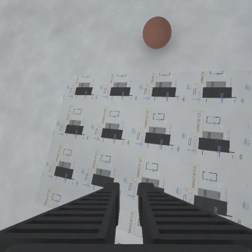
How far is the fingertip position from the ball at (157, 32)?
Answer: approximately 0.202 m
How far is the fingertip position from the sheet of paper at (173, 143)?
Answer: approximately 0.118 m
